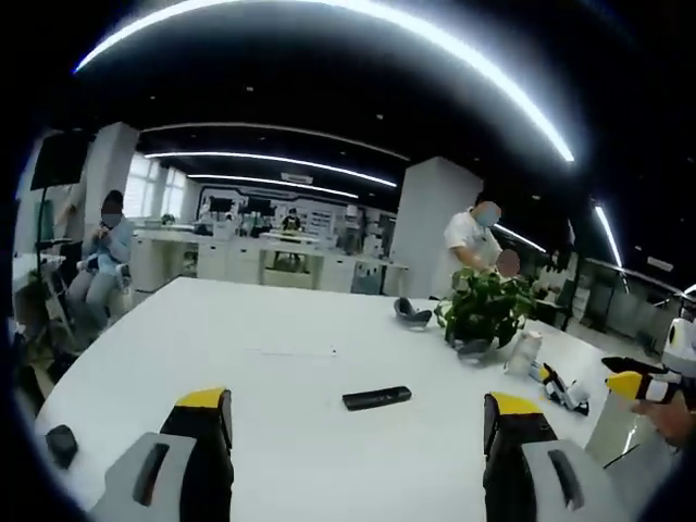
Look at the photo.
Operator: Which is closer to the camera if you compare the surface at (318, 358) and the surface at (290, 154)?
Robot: The surface at (318, 358).
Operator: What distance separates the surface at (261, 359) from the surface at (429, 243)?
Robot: 2.49 m.
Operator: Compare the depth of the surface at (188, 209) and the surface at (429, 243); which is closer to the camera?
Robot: The surface at (429, 243).
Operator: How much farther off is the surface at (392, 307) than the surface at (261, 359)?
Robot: 0.62 m.
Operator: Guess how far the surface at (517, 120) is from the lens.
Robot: 1.52 m.
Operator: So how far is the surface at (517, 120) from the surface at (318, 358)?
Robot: 2.70 m.
